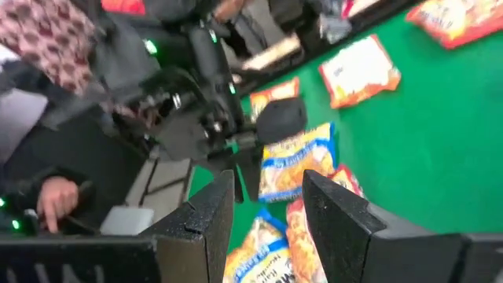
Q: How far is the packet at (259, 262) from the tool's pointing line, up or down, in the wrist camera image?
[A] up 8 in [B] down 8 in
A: [B] down 8 in
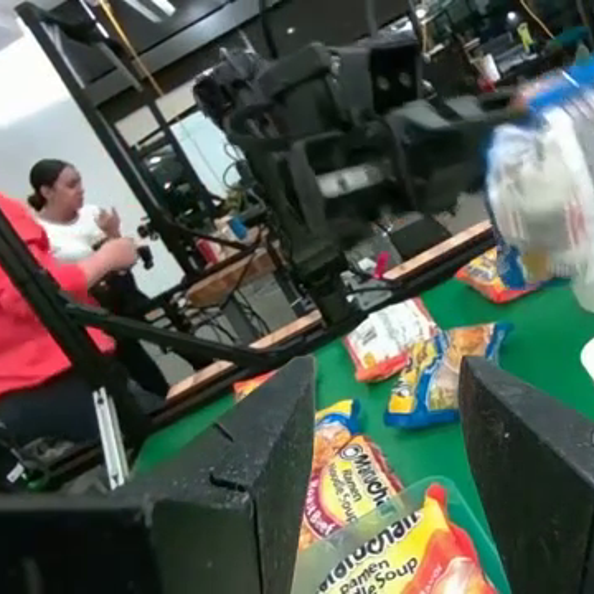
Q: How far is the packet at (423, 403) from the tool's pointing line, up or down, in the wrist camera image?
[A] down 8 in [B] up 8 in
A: [A] down 8 in
